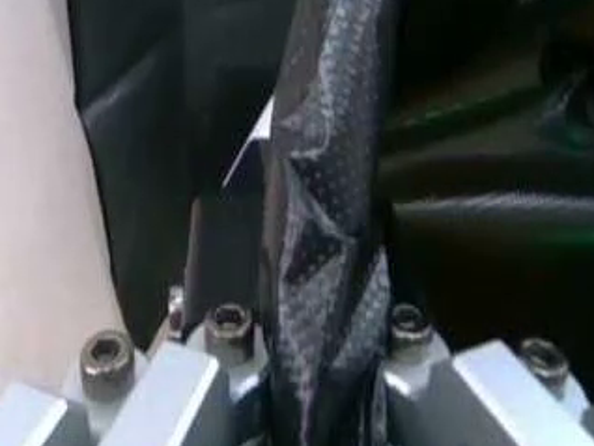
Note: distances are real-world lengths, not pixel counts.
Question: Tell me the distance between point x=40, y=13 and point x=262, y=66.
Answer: About 11.8 cm apart.

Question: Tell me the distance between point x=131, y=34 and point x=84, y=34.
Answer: Close to 2.4 cm.

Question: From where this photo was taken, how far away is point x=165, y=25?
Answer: Roughly 28.7 cm from the viewpoint.

